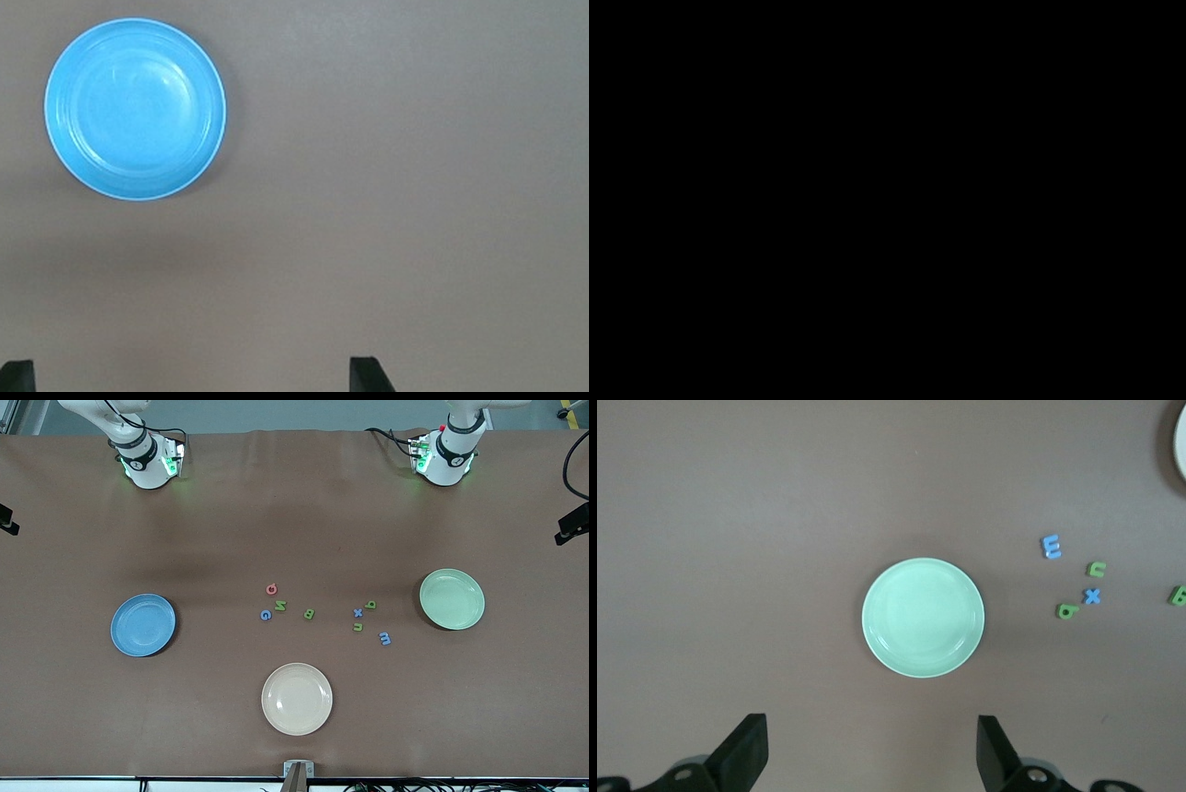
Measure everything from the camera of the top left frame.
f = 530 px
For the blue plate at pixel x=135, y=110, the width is one hundred ninety-eight millimetres.
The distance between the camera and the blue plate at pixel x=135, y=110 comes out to five hundred ninety-nine millimetres.
